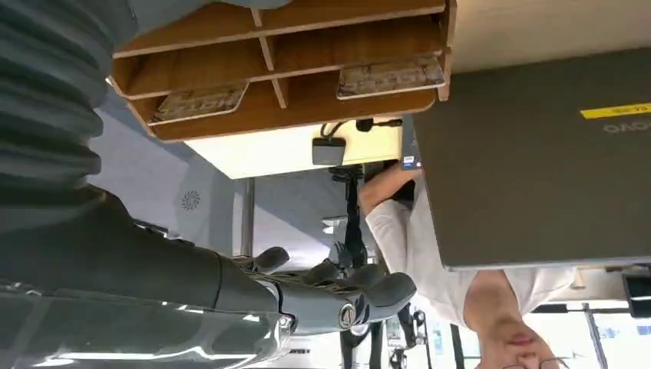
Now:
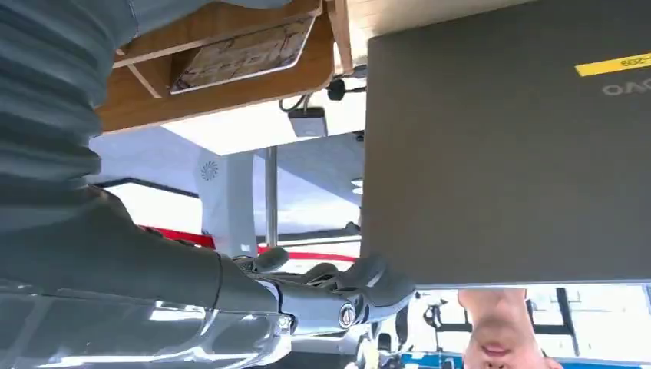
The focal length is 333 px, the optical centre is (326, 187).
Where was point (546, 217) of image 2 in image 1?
[583, 215]
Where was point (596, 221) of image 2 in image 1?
[620, 218]
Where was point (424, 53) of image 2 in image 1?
[456, 94]
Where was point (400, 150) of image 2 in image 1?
[453, 166]
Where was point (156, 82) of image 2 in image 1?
[281, 94]
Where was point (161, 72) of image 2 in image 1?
[283, 87]
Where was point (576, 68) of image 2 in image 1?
[581, 112]
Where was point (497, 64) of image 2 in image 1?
[519, 106]
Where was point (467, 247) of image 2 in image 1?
[527, 237]
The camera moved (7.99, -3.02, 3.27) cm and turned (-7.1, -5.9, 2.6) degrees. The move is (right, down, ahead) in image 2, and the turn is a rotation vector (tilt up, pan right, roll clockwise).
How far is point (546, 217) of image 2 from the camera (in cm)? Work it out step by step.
In image 1: (583, 215)
Lens distortion: small
Without the rotation = (583, 215) rotated by (7.1, 5.9, -2.6) degrees = (643, 161)
Disparity in x = 643 - 546 = 97 px
Pixels from centre = 643 - 326 = 317 px
Depth = (focal length * move right - pixels from centre * move ahead) / disparity = (333 * 7.99 - 317 * 3.27) / 97 = (2660.67 - 1036.59) / 97 = 1624.08 / 97 = 16.7 cm
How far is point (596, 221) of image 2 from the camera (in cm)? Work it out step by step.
In image 1: (620, 218)
Lens distortion: small
Without the rotation = (620, 218) rotated by (7.1, 5.9, -2.6) degrees = (687, 162)
Disparity in x = 687 - 596 = 91 px
Pixels from centre = 687 - 326 = 361 px
Depth = (focal length * move right - pixels from centre * move ahead) / disparity = (333 * 7.99 - 361 * 3.27) / 91 = (2660.67 - 1180.47) / 91 = 1480.2 / 91 = 16.3 cm
